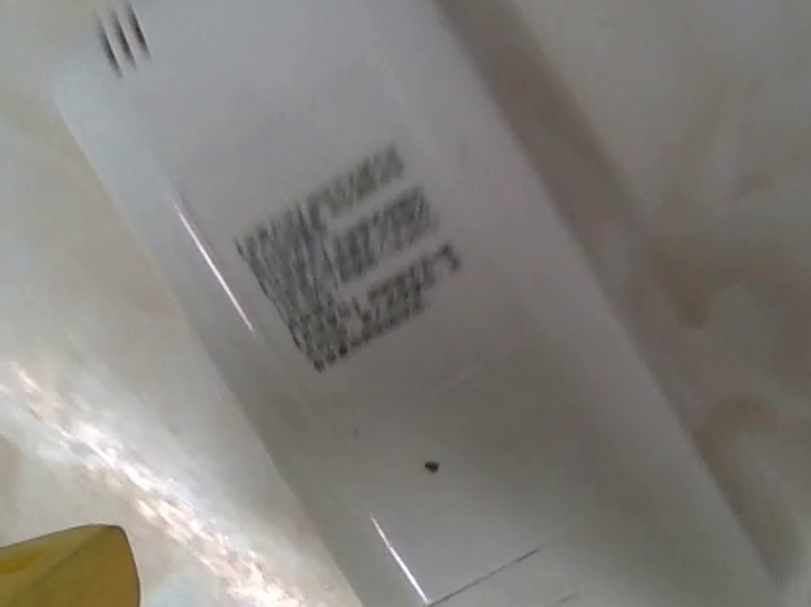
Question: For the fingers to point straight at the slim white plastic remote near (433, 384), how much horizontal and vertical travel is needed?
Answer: 0.006 m to the left and 0.014 m up

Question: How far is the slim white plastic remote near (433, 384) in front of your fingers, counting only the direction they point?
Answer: 0.018 m

